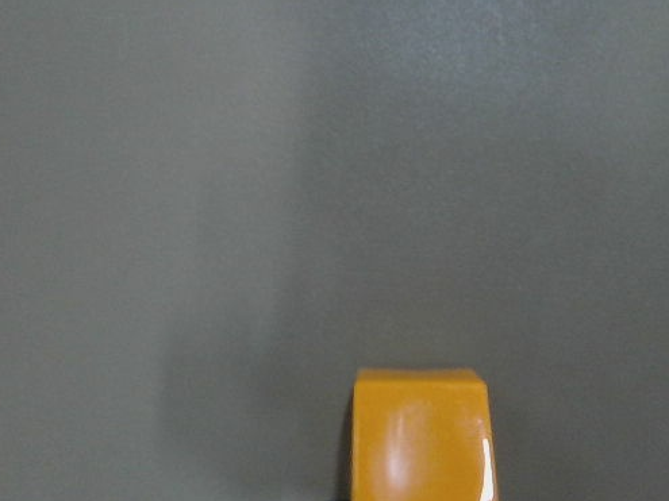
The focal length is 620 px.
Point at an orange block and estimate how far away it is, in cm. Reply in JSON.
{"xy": [423, 446], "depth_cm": 14.6}
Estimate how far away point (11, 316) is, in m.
0.19
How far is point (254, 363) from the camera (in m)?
0.18
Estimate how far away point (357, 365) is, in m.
0.18
